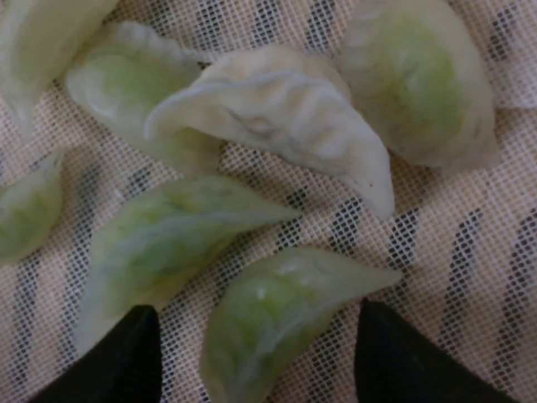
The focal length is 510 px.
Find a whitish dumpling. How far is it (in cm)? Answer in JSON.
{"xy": [285, 297], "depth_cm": 10.8}
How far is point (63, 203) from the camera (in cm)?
13.2
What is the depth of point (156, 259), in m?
0.116
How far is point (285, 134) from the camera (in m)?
0.100
